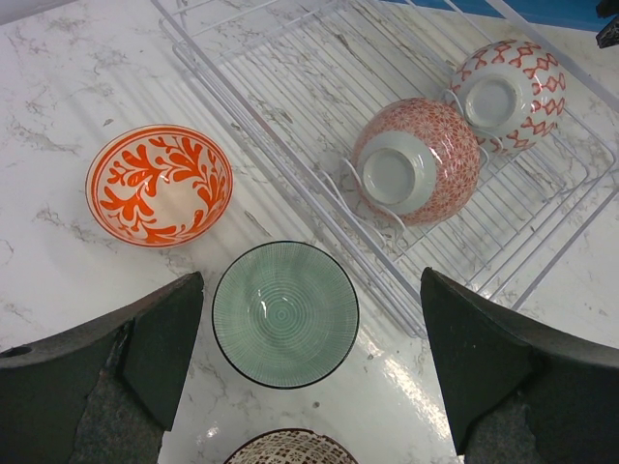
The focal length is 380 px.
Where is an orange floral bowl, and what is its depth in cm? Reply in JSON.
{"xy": [160, 181], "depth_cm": 35.5}
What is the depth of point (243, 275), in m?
0.307
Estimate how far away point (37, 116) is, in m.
0.377
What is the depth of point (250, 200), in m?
0.382
